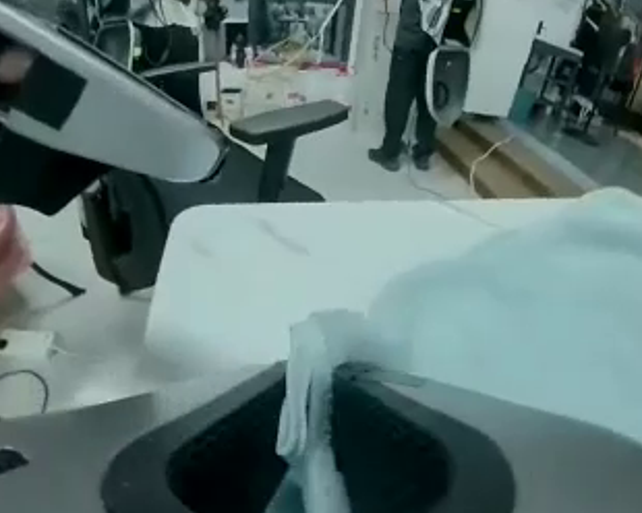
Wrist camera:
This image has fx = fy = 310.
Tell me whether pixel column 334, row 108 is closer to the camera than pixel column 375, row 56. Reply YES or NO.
YES.
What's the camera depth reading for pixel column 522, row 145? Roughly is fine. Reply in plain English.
Roughly 7 ft from the viewpoint.
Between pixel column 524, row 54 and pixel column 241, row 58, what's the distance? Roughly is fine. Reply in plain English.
About 8 ft, straight-line.
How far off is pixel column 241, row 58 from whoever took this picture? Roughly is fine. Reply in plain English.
About 8 ft.
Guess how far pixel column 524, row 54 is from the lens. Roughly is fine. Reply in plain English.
Somewhere near 7 ft.
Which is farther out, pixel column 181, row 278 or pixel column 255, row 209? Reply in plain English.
Pixel column 255, row 209.
